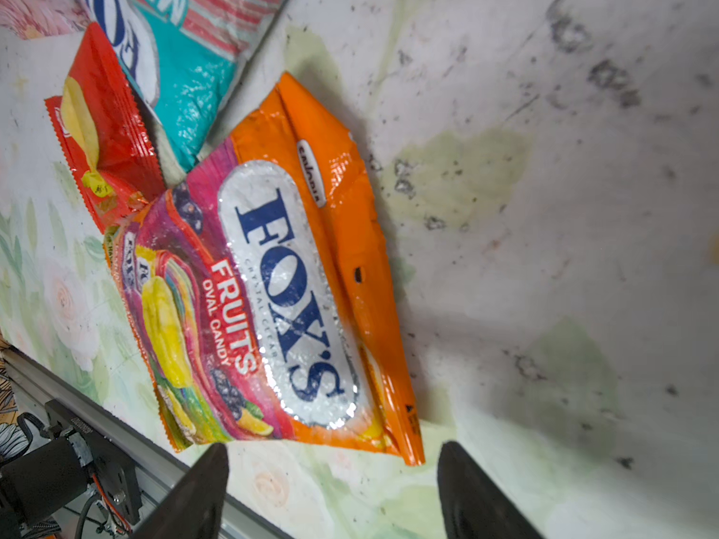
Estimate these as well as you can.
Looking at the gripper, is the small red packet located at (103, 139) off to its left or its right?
It's left for the small red packet located at (103, 139).

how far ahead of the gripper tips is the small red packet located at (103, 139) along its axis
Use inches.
I'd say 4.3 in.

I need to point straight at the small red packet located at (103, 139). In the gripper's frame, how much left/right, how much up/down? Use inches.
In gripper coordinates, pointing the fingers straight at the small red packet located at (103, 139) calls for a shift of 4.7 in left and 2.9 in up.

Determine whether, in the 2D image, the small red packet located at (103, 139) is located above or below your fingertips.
In the 2D image, the small red packet located at (103, 139) is above the fingertips.

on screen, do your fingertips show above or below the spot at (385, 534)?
The fingertips appear above the spot at (385, 534) in the picture.

